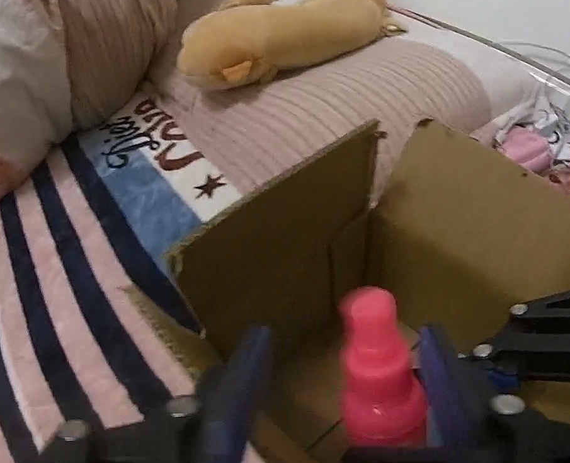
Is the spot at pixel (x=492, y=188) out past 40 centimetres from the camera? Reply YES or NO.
NO.
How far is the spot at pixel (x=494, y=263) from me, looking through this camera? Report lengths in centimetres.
19.9 centimetres.
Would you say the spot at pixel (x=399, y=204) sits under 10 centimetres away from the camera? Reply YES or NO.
NO.
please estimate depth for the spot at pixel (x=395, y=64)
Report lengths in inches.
16.1 inches.
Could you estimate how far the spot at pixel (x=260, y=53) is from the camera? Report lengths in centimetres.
41.0 centimetres.
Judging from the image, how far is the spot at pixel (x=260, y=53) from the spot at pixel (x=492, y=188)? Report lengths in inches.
12.4 inches.
